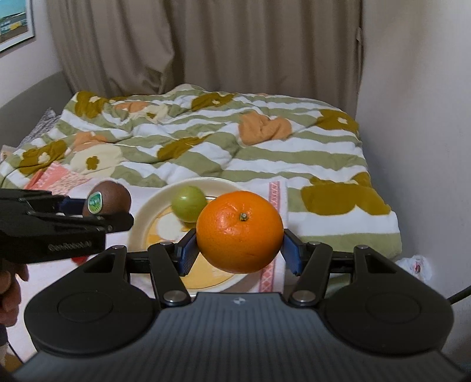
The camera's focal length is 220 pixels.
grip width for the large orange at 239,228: 5.0 cm.
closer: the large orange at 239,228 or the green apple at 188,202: The large orange.
